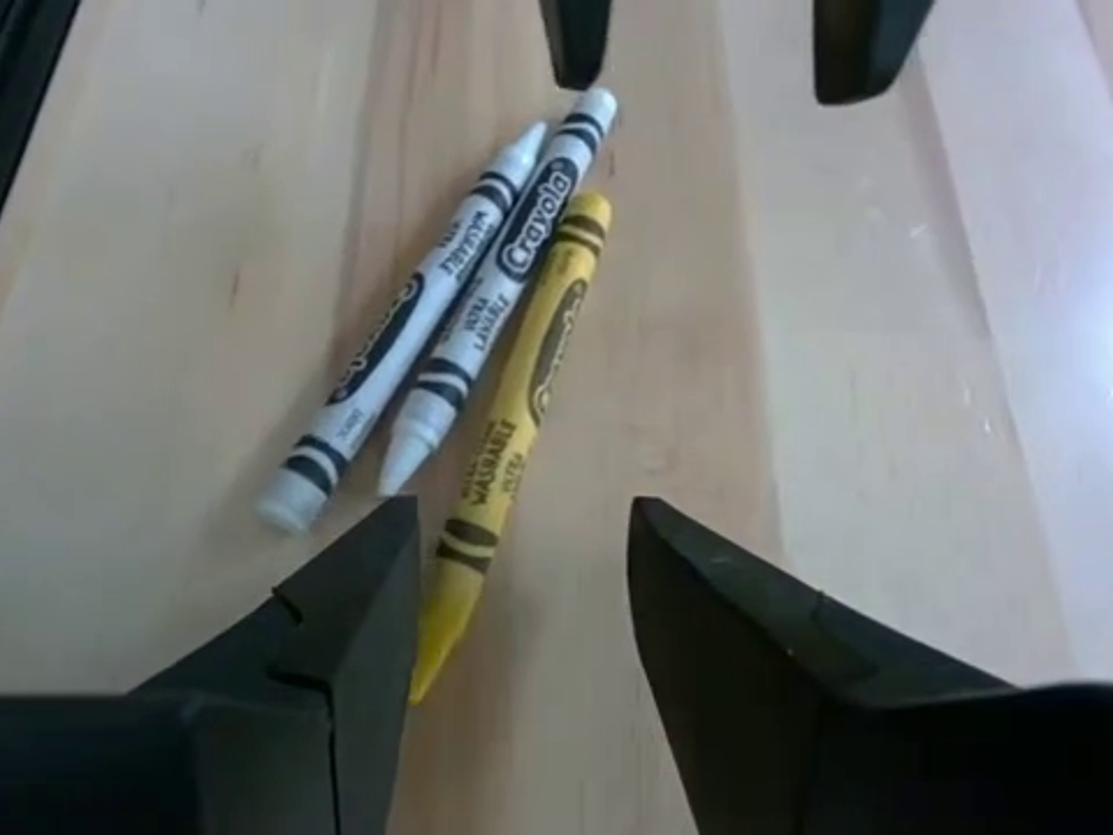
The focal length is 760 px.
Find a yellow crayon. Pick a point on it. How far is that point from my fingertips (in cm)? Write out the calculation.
Where the fingertips would meet: at (541, 542), depth ≈ 10.9 cm
Yellow crayon: at (508, 441), depth ≈ 12.0 cm
Ahead = object depth - fingertip depth = 12.0 - 10.9 = 1.1 cm
Right of the fingertips ≈ -0.4 cm
Down from the fingertips ≈ -1.4 cm
Straight-line distance = √(ahead² + right² + down²) = √(1.1² + (-0.4)² + (-1.4)²) = 1.8 cm
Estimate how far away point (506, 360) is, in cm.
13.2
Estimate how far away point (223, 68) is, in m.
0.154
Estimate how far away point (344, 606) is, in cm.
7.2
